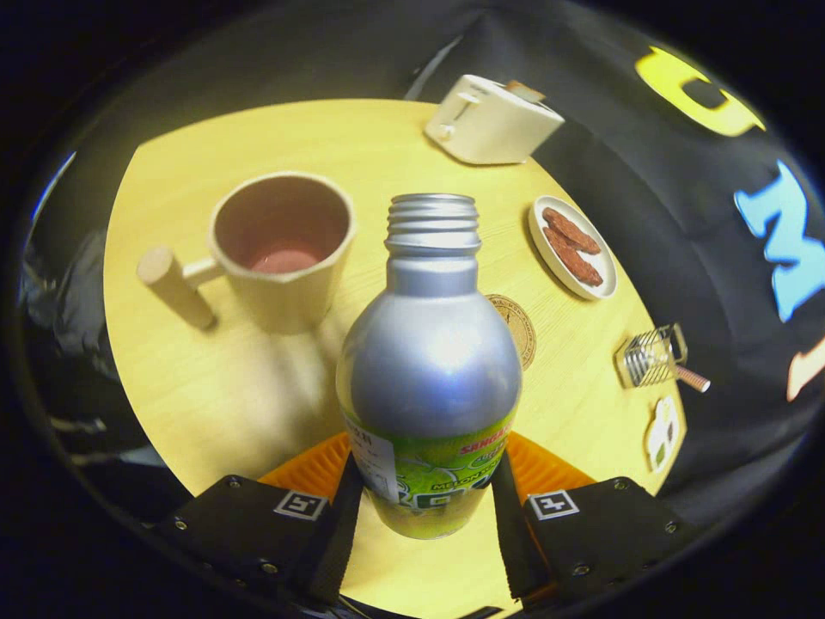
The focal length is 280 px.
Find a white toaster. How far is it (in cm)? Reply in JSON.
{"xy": [493, 120], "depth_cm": 28.9}
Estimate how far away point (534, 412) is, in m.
0.245
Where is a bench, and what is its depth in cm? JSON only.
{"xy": [233, 404], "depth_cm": 16.4}
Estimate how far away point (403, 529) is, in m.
0.114
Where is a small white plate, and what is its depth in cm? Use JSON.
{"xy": [599, 288], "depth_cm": 35.1}
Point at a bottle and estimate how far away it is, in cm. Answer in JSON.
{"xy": [429, 361], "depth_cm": 7.4}
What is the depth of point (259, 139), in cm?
27.2
